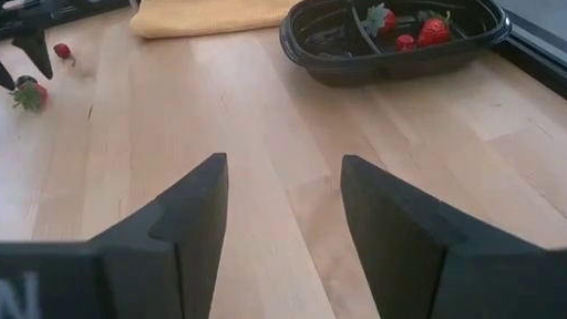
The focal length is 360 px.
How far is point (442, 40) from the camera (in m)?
0.411
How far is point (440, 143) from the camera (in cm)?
32.7
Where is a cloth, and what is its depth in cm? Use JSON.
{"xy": [230, 4], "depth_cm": 56.3}
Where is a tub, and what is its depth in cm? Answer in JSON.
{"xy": [397, 32], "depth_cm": 44.9}
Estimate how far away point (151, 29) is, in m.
0.538
